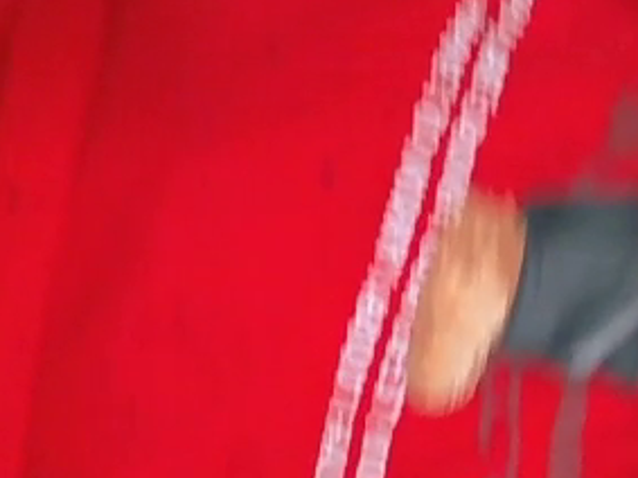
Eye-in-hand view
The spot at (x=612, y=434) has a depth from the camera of 27.6 centimeters.
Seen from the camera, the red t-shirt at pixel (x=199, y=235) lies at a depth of 22.7 centimeters.
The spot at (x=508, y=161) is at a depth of 26.8 centimeters.
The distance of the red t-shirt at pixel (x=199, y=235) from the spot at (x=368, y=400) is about 6.9 centimeters.
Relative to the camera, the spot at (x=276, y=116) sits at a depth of 23.7 centimeters.
